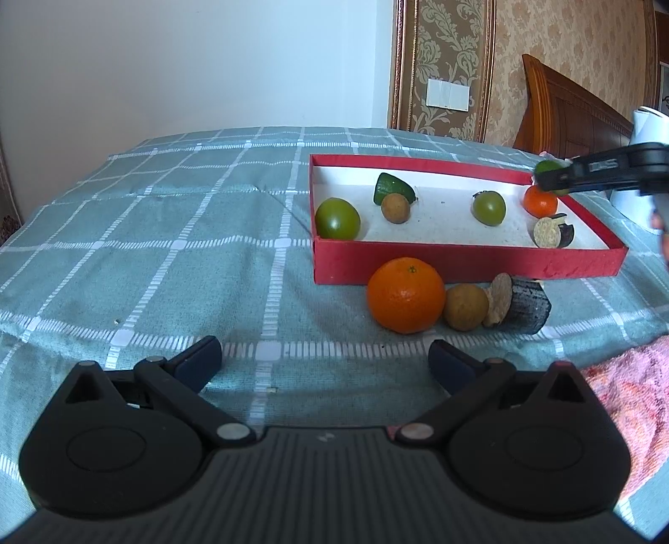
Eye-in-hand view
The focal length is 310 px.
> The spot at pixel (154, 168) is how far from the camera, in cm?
40.0 centimetres.
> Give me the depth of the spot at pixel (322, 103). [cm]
82.3 centimetres.
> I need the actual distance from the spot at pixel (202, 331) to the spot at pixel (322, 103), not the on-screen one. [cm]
84.5 centimetres.
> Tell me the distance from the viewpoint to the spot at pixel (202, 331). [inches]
6.4 inches.
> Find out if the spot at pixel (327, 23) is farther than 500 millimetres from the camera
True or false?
True.
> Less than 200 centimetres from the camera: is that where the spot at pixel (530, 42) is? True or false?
True.
